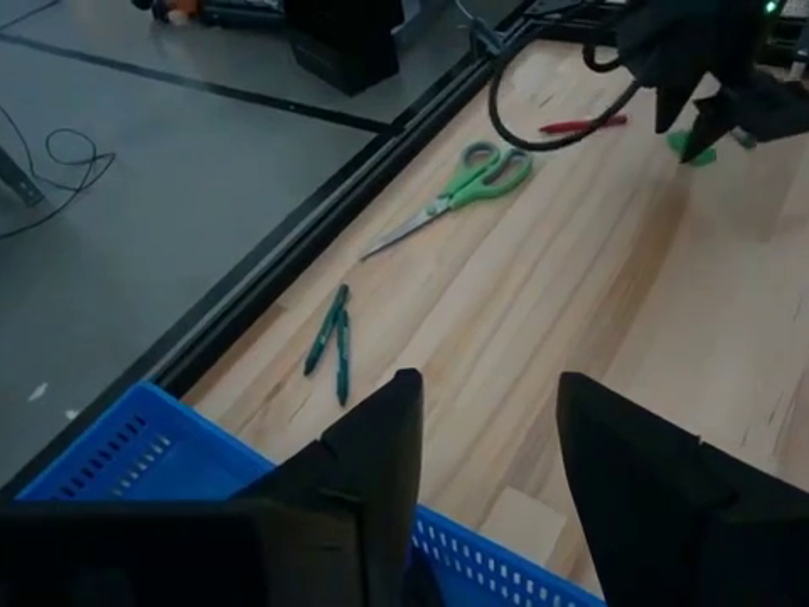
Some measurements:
Find: distance between gripper tips and the scissors. Give it in centimetres.

44.0 centimeters away.

